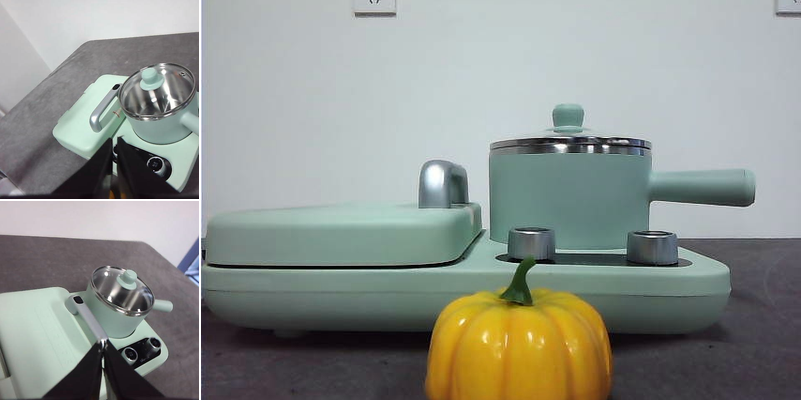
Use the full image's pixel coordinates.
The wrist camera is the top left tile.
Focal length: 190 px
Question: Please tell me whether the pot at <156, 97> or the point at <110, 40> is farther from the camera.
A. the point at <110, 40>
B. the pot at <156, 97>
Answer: A.

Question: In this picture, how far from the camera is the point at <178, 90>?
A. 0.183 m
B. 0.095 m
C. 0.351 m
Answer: C.

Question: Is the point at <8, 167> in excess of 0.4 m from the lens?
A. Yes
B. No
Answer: A.

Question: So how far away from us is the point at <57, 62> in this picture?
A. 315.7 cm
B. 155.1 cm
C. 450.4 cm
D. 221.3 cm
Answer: B.

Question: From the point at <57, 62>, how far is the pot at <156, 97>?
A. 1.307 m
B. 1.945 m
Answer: A.

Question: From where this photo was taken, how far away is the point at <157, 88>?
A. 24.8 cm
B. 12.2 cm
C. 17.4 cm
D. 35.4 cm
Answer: D.

